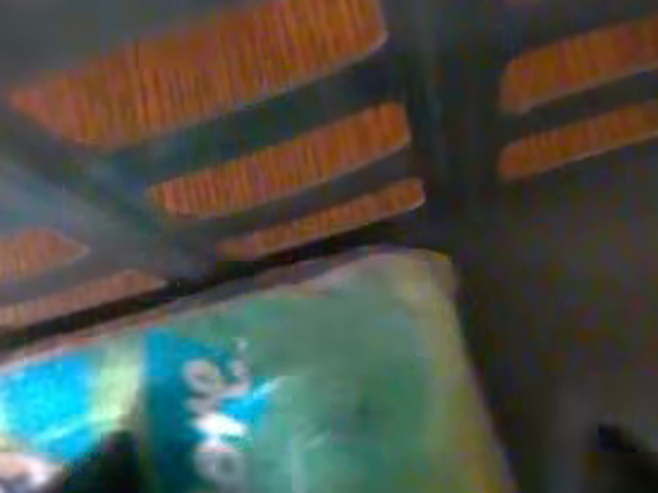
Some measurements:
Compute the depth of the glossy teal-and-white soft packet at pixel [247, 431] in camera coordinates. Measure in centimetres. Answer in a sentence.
In camera coordinates, the glossy teal-and-white soft packet at pixel [247, 431] has a depth of 9.0 cm.
